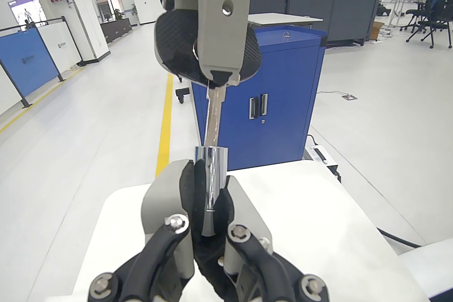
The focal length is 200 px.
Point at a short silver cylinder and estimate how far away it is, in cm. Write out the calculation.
Location: (213, 156)
Edges: (210, 146), (210, 235)
Size in pixels = 235 - 146 = 89 px
Real size ≈ 4.8 cm
Distance from the camera = focal length × real size / size in pixels = 200 × 4.8 / 89 = 10.8 cm
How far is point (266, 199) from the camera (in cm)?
48.0
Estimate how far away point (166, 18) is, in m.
0.101
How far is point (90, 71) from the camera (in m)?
4.401
